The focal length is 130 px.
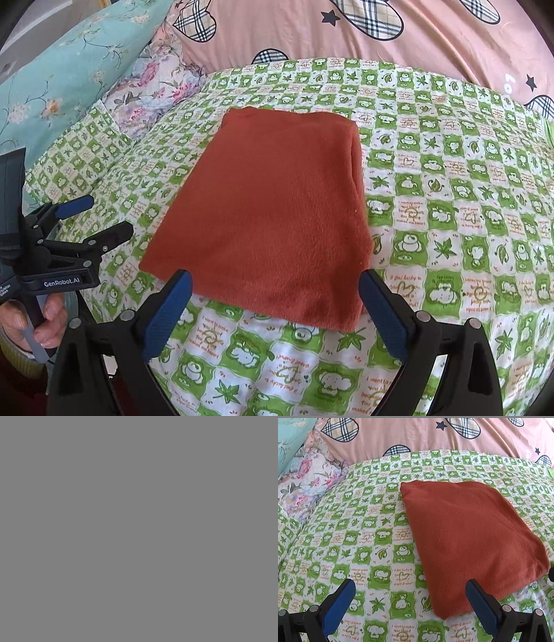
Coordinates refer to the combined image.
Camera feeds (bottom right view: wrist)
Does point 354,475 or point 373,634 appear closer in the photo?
point 373,634

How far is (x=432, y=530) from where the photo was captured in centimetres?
22.5

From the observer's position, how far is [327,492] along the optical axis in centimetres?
45.9

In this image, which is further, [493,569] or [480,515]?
[480,515]

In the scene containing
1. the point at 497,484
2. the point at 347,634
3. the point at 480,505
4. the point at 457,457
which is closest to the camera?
the point at 347,634

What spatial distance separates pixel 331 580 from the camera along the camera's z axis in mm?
206

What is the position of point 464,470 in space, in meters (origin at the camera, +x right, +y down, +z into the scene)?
(0.176, -0.218, 0.433)

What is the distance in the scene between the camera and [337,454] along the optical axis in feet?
1.546

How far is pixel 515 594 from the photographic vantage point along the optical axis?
15.6 centimetres

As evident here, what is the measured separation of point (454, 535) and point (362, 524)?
0.213 meters

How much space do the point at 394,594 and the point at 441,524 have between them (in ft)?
0.458

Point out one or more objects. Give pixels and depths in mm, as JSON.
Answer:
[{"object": "rust-orange garment", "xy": [469, 539], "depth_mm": 204}]

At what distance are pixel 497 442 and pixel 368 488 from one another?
0.592 m

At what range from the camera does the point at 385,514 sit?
0.325 meters

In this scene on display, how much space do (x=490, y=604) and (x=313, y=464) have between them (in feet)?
2.211

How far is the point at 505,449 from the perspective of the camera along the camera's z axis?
438 mm

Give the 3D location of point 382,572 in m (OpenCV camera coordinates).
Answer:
(-0.058, 0.073, 0.217)

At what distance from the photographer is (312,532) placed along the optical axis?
31.2 cm
